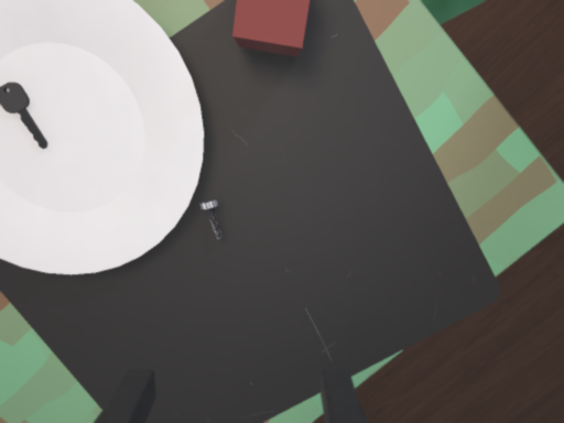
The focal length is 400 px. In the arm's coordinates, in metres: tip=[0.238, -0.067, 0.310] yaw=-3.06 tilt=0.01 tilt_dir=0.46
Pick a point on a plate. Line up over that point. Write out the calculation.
Plate: pixel (95, 134)
Where the gripper would land: (264, 204)
Offset right in the image ≈ -0.129 m
Offset up in the image ≈ 0.055 m
Image right, in the arm's axes = (cos(yaw), sin(yaw)) = (cos(-3.06), sin(-3.06)) = (-0.997, -0.082)
Image up, in the arm's axes = (-sin(yaw), cos(yaw)) = (0.082, -0.997)
Move = offset right × image right + offset up × image up = -0.129 × (-0.997, -0.082) + 0.055 × (0.082, -0.997) = (0.133, -0.044) m
Goal = tip + move = (0.238, -0.067) + (0.133, -0.044) = (0.371, -0.111) m
Length of the move = √(0.133² + (-0.044)²) = 0.140 m
Already lined up (within 0.02 m)? 0.140 ≥ 0.02, so no
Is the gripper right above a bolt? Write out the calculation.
Bolt: pixel (212, 215)
Where the gripper would land: (264, 204)
Offset right in the image ≈ -0.041 m
Offset up in the image ≈ -0.007 m
Image right, in the arm's axes = (cos(yaw), sin(yaw)) = (cos(-3.06), sin(-3.06)) = (-0.997, -0.082)
Image up, in the arm's axes = (-sin(yaw), cos(yaw)) = (0.082, -0.997)
Move = offset right × image right + offset up × image up = -0.041 × (-0.997, -0.082) + (-0.007) × (0.082, -0.997) = (0.040, 0.010) m
Goal = tip + move = (0.238, -0.067) + (0.040, 0.010) = (0.278, -0.057) m
Length of the move = √(0.040² + 0.010²) = 0.041 m
Lined up (within 0.02 m)? 0.041 ≥ 0.02, so no
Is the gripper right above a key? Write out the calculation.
Key: pixel (20, 106)
Where the gripper would land: (264, 204)
Offset right in the image ≈ -0.181 m
Offset up in the image ≈ 0.076 m
Image right, in the arm's axes = (cos(yaw), sin(yaw)) = (cos(-3.06), sin(-3.06)) = (-0.997, -0.082)
Image up, in the arm's axes = (-sin(yaw), cos(yaw)) = (0.082, -0.997)
Move = offset right × image right + offset up × image up = -0.181 × (-0.997, -0.082) + 0.076 × (0.082, -0.997) = (0.187, -0.061) m
Goal = tip + move = (0.238, -0.067) + (0.187, -0.061) = (0.425, -0.128) m
Length of the move = √(0.187² + (-0.061)²) = 0.197 m
Lined up (within 0.02 m)? 0.197 ≥ 0.02, so no
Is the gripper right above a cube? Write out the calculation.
Cube: pixel (271, 25)
Where the gripper would land: (264, 204)
Offset right in the image ≈ 0.006 m
Offset up in the image ≈ 0.126 m
Image right, in the arm's axes = (cos(yaw), sin(yaw)) = (cos(-3.06), sin(-3.06)) = (-0.997, -0.082)
Image up, in the arm's axes = (-sin(yaw), cos(yaw)) = (0.082, -0.997)
Move = offset right × image right + offset up × image up = 0.006 × (-0.997, -0.082) + 0.126 × (0.082, -0.997) = (0.004, -0.126) m
Goal = tip + move = (0.238, -0.067) + (0.004, -0.126) = (0.242, -0.193) m
Length of the move = √(0.004² + (-0.126)²) = 0.126 m
Lined up (within 0.02 m)? 0.126 ≥ 0.02, so no
